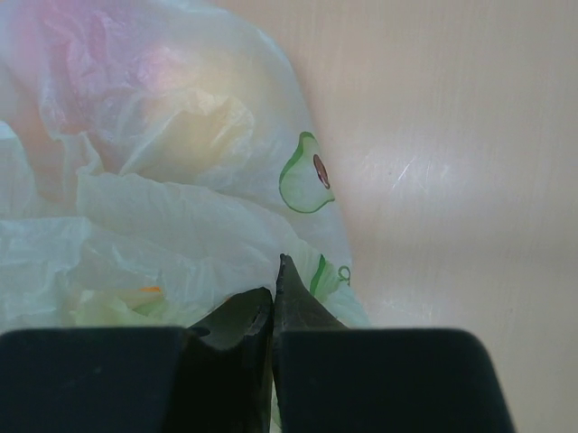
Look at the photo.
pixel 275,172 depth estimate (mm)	245
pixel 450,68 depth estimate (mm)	249
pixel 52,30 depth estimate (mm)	257
